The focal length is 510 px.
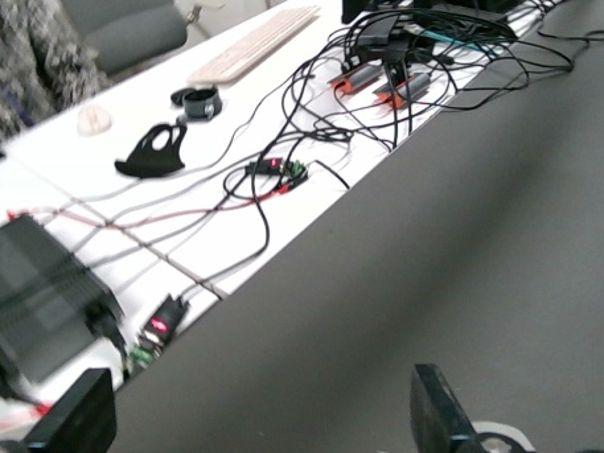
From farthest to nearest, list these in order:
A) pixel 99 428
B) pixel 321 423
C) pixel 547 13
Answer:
pixel 547 13 → pixel 321 423 → pixel 99 428

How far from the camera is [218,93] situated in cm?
97.6

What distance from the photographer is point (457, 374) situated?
0.496 meters

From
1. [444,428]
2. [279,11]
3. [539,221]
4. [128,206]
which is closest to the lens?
[444,428]

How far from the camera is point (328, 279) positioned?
610mm

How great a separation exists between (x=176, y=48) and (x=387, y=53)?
4.292ft

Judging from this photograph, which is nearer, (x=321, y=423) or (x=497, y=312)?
(x=321, y=423)

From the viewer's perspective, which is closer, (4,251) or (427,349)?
(427,349)

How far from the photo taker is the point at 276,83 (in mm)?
1037

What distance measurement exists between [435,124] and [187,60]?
0.661 metres

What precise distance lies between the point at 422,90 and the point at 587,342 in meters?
0.549

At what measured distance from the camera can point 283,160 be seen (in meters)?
0.805

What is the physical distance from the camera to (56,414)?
123 mm

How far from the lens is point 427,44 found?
99.2cm

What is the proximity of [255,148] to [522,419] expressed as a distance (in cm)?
57.4

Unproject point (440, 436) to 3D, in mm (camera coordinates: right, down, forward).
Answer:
(33, 49, 123)

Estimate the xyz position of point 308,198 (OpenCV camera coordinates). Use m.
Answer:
(0.009, -0.041, 0.740)

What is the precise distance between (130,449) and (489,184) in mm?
540

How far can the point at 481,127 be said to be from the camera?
0.807 metres

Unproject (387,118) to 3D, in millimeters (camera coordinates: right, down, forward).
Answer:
(147, -186, 872)

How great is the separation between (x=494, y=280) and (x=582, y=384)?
0.139 meters

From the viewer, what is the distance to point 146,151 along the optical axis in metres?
0.901

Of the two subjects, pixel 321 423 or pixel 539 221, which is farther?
pixel 539 221
